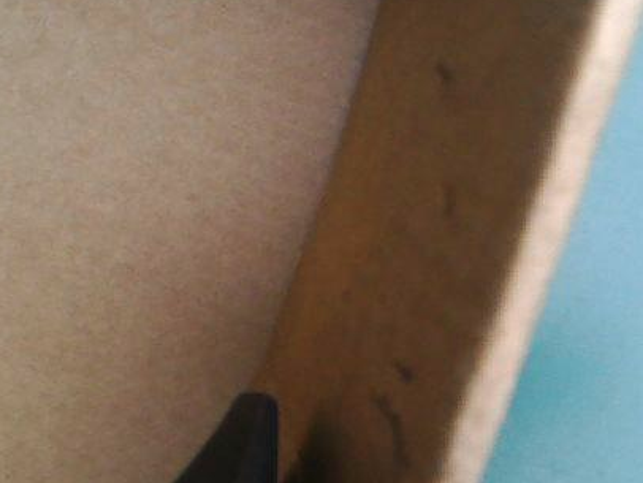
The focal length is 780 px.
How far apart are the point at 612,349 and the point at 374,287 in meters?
0.083

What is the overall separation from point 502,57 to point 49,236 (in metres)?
0.116

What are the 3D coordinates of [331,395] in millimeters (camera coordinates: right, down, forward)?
(1, 21, 106)

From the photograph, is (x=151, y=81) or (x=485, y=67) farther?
(x=151, y=81)

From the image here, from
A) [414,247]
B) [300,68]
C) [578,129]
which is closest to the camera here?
[578,129]

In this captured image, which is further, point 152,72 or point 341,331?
point 152,72

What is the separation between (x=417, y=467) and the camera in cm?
7.3

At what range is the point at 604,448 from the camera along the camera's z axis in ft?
0.540

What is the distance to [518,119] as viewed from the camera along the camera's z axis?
0.239ft

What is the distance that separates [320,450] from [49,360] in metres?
0.088

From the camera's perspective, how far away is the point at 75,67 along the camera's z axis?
0.163 m

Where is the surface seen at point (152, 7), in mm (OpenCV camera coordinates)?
(-35, -48, 161)

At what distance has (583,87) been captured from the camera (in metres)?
0.065

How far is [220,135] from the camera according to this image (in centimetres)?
16.2

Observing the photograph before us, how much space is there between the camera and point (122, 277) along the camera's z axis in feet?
0.546

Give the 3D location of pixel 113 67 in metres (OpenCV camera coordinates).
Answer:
(-0.043, -0.036, 0.162)

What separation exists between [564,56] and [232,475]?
0.058 m

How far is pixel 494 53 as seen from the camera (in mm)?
84

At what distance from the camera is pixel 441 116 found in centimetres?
9.6

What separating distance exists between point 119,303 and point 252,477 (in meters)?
0.084

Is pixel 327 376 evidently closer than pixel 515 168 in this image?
No

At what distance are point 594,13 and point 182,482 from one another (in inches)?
2.58

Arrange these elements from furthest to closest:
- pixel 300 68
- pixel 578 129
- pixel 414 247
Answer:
pixel 300 68 → pixel 414 247 → pixel 578 129
